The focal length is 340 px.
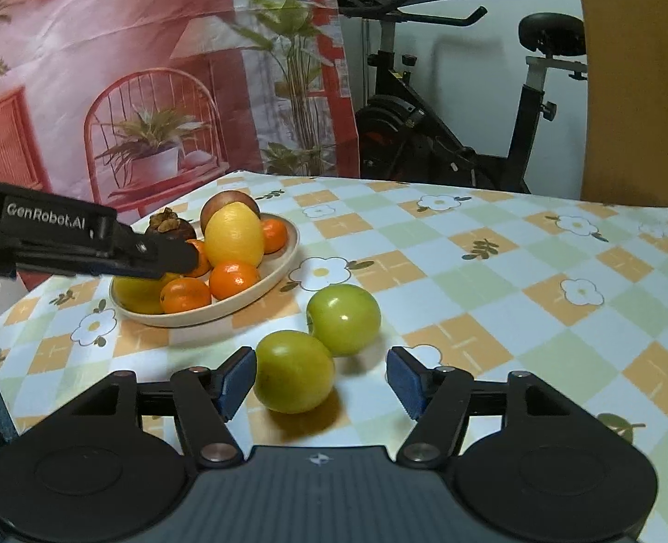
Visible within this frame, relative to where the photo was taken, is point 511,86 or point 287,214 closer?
point 287,214

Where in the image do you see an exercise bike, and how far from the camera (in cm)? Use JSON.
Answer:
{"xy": [414, 134], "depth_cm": 114.0}

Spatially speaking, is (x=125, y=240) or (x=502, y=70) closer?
(x=125, y=240)

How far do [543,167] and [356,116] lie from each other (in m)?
0.759

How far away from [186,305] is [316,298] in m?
0.104

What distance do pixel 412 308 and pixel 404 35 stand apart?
1503 mm

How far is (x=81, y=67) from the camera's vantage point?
2.031 ft

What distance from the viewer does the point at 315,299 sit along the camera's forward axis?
0.217 m

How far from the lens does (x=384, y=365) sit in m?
0.211

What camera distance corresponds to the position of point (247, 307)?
28.1cm

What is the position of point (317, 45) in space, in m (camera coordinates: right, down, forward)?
(-0.049, -0.776, 1.007)

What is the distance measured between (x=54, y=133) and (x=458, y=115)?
143.2cm

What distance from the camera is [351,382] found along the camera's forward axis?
203 millimetres

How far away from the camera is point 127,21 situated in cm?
63.7

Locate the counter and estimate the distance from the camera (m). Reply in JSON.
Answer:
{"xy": [484, 259], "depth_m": 0.299}

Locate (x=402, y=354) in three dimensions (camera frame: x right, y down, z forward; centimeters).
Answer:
(2.5, 3.0, 12.3)

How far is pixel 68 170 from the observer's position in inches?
28.08

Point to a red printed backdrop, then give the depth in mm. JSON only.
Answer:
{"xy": [114, 78], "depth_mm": 694}

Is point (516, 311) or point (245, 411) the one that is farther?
point (516, 311)

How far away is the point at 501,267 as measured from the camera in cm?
28.6
